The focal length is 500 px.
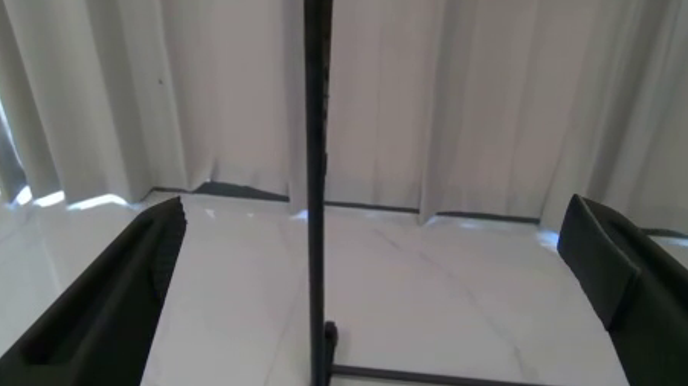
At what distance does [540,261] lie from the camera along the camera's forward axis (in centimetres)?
138.8

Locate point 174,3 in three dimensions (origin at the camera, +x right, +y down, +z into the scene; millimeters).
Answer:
(-470, -524, 1401)

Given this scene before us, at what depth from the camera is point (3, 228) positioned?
4.688ft

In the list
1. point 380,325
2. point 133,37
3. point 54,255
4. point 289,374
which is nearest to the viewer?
point 289,374

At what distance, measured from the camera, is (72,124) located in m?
1.50

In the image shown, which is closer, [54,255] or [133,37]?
[54,255]

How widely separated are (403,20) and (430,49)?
0.351ft

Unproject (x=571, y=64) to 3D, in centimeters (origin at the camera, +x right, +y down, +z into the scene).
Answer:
(60.8, -34.0, 135.7)

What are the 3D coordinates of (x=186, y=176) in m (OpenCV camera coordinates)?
(-0.517, -0.053, 1.632)

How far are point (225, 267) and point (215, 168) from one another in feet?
1.49

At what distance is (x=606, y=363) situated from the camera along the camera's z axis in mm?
1048

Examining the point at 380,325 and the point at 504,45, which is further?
the point at 504,45

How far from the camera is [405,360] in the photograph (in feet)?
3.41

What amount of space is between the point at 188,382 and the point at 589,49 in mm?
1264

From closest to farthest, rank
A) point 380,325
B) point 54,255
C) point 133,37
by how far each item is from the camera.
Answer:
1. point 380,325
2. point 54,255
3. point 133,37

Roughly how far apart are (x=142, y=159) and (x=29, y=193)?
396 mm

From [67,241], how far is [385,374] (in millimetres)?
981

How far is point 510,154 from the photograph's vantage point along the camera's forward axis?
1.50m

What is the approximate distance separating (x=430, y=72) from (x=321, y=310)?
0.87 metres

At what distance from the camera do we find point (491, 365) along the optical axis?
1.04 metres

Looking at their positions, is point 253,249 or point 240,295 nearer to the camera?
point 240,295

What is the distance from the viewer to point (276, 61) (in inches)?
56.19

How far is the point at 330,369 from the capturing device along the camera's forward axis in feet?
3.25
